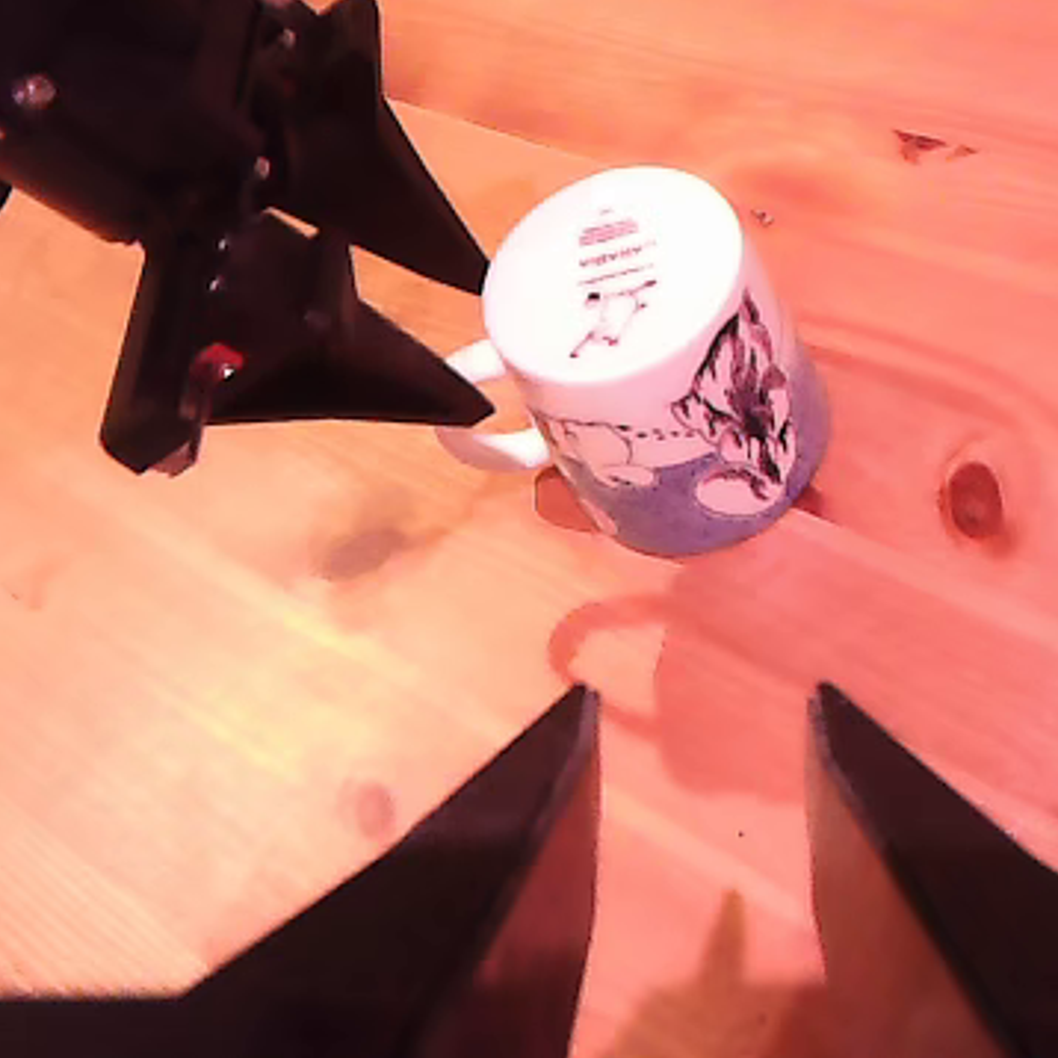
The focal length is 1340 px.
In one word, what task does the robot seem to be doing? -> Grasping
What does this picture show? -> An upside-down mug with cartoon-style drawings sits on a wooden surface, with one dark gripper by its handle and another gripper's jaws in the foreground.
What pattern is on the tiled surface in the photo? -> The surface isn't tiled; it is made of wood with visible grain and knots.
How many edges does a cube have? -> A cube has twelve edges.
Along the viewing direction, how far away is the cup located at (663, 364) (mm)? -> 328
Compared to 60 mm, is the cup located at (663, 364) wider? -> yes
